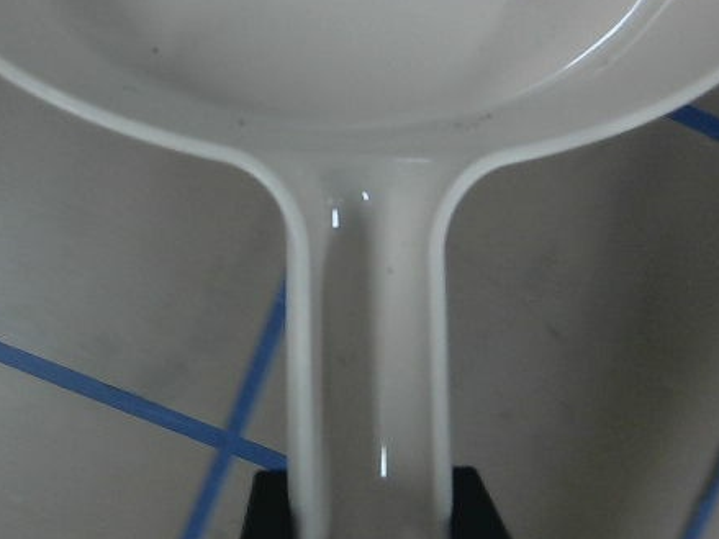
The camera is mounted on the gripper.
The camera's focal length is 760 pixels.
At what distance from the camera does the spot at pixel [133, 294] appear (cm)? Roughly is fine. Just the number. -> 36
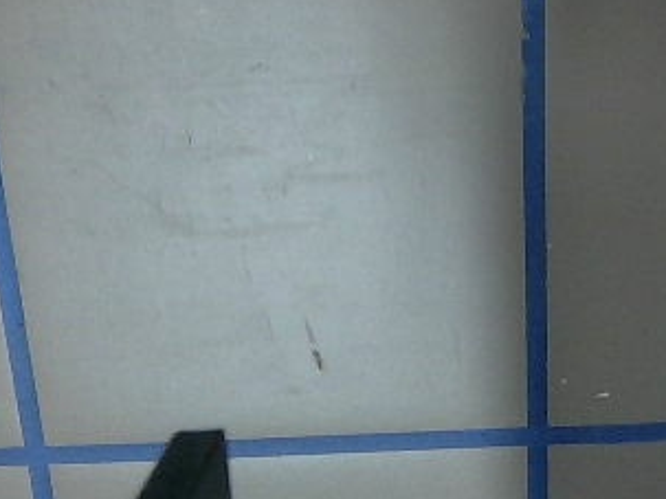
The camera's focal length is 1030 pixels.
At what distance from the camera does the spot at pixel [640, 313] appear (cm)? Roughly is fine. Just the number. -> 46
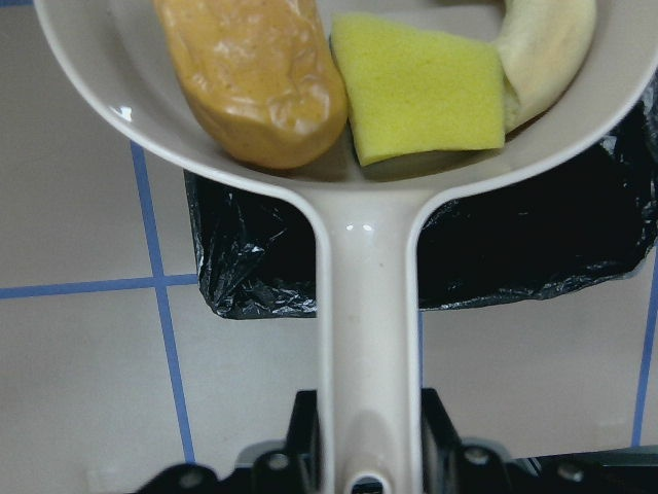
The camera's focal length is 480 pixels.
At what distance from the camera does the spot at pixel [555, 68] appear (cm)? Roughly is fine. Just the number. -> 18
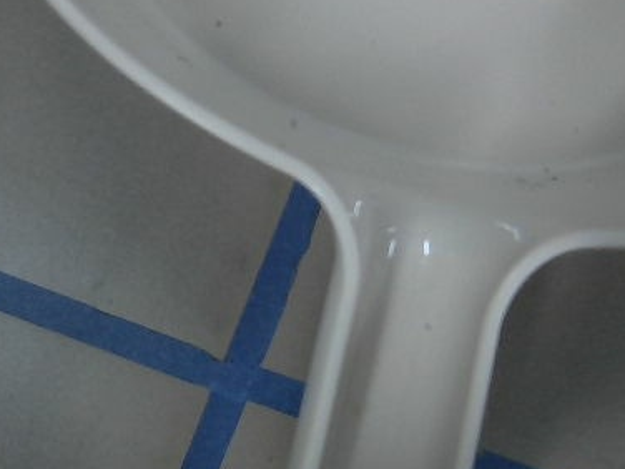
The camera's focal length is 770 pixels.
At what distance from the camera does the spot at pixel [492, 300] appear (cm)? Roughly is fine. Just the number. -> 12
